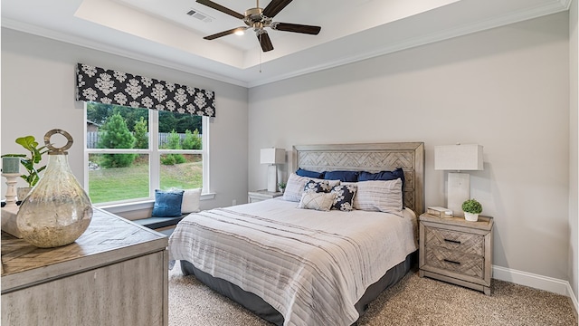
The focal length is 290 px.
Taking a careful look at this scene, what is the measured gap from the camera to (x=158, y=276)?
1.07 metres

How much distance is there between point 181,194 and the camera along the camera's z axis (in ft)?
13.9

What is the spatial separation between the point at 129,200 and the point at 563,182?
4986 mm

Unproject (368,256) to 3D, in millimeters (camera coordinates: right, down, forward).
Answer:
(639, 756, 2326)

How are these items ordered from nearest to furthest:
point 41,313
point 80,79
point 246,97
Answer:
point 41,313
point 80,79
point 246,97

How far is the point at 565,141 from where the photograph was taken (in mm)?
2666

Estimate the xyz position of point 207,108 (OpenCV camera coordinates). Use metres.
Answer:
(-1.36, -0.91, 4.77)

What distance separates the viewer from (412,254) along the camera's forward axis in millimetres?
3312

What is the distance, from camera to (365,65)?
395 cm

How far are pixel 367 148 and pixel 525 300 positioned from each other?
220cm

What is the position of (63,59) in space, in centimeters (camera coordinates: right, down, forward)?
(-266, -122, 339)

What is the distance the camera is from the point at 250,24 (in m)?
2.71

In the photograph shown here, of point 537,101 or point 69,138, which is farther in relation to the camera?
point 537,101

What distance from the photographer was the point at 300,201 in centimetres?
353

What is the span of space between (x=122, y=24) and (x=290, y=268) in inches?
128

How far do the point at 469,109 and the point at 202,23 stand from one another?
11.0 ft

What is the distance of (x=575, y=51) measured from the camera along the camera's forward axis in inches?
94.7

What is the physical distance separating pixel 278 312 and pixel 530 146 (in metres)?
2.85

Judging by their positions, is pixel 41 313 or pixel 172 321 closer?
pixel 41 313

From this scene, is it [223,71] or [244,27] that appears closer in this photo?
[244,27]

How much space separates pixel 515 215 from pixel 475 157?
772 millimetres

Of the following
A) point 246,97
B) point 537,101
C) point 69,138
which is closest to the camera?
point 69,138

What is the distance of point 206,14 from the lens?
3.46m
